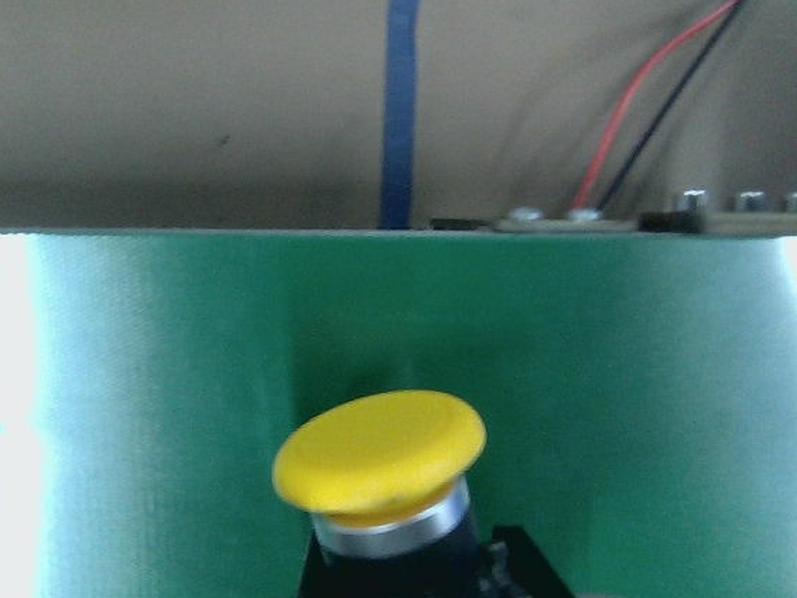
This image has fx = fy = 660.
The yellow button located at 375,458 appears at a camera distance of 125 millimeters.
